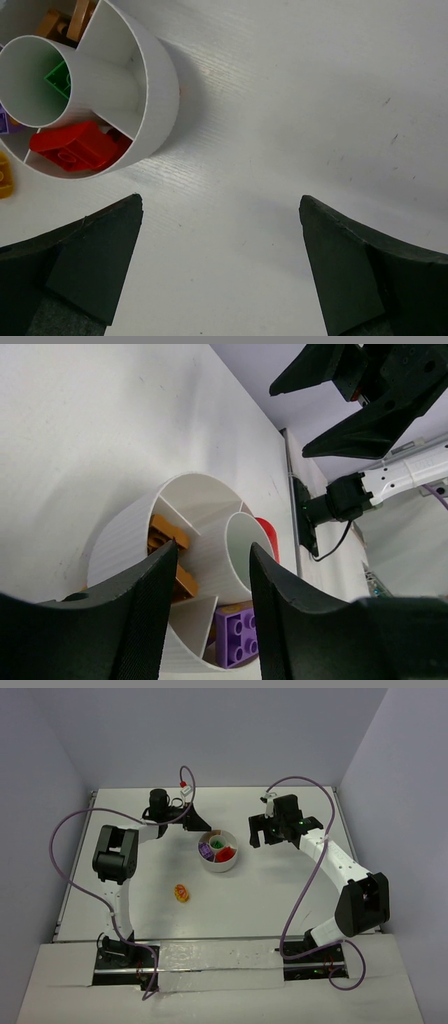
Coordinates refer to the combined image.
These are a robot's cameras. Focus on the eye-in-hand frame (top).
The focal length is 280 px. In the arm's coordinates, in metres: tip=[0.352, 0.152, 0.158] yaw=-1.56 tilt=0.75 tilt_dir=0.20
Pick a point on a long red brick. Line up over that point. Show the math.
Long red brick: pixel (70, 147)
Where the gripper would land: (249, 164)
Gap right in the image ≈ -0.115 m
Gap up in the image ≈ 0.024 m
Image right, in the arm's axes = (cos(yaw), sin(yaw)) = (cos(-1.56), sin(-1.56)) = (0.011, -1.000)
Image up, in the arm's axes = (-sin(yaw), cos(yaw)) = (1.000, 0.011)
Move = gap right × image right + gap up × image up = -0.115 × (0.011, -1.000) + 0.024 × (1.000, 0.011) = (0.023, 0.115) m
New position = tip + move = (0.352, 0.152) + (0.023, 0.115) = (0.375, 0.267) m
Distance to move = √(0.023² + 0.115²) = 0.117 m
Already lined up (within 0.02 m)? 0.117 ≥ 0.02, so no
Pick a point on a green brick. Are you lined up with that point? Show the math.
Green brick: pixel (60, 77)
Where the gripper would land: (249, 164)
Gap right in the image ≈ -0.145 m
Gap up in the image ≈ 0.080 m
Image right, in the arm's axes = (cos(yaw), sin(yaw)) = (cos(-1.56), sin(-1.56)) = (0.011, -1.000)
Image up, in the arm's axes = (-sin(yaw), cos(yaw)) = (1.000, 0.011)
Move = gap right × image right + gap up × image up = -0.145 × (0.011, -1.000) + 0.080 × (1.000, 0.011) = (0.078, 0.146) m
New position = tip + move = (0.352, 0.152) + (0.078, 0.146) = (0.430, 0.298) m
Distance to move = √(0.078² + 0.146²) = 0.166 m
Lined up (within 0.02 m)? 0.166 ≥ 0.02, so no
